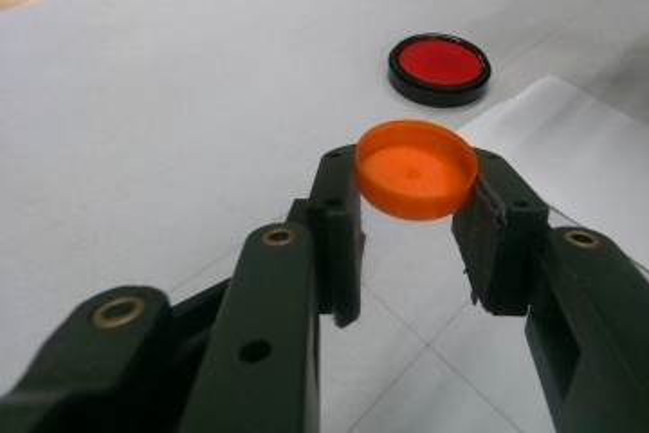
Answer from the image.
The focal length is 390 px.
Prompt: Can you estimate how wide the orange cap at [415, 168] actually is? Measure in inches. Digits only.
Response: 1.3

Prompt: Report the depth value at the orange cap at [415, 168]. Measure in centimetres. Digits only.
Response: 10.9

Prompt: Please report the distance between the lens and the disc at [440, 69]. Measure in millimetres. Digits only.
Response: 257

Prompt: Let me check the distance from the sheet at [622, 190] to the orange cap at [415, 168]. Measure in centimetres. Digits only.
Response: 16.6

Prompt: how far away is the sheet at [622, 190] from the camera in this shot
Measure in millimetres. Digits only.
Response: 217

